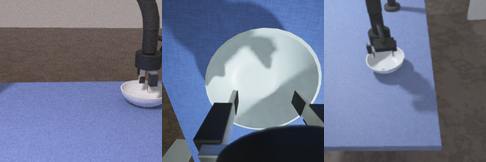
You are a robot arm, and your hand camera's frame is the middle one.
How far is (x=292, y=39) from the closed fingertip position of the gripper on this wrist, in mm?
67

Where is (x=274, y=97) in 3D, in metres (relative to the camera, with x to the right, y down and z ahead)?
(0.058, 0.029, 0.147)

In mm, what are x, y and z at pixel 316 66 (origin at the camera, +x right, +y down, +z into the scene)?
(80, -16, 85)

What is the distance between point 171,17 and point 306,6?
172 millimetres

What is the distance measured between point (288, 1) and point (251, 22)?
0.05 m

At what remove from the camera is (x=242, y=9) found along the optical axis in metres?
0.10

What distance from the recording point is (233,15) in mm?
109

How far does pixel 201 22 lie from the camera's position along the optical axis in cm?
11.6

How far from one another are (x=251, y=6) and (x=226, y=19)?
35 mm

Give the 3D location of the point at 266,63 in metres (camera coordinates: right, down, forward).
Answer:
(0.036, -0.027, 0.126)

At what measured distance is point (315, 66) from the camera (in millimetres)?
86

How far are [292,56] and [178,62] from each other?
0.560 ft

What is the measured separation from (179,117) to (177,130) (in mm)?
1540

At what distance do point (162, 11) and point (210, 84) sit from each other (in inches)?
4.37

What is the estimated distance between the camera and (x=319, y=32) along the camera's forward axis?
105 mm

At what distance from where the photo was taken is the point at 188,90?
167 millimetres

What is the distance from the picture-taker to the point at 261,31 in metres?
0.08

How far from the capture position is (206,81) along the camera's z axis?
10.5 centimetres

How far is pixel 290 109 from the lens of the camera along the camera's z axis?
0.13m
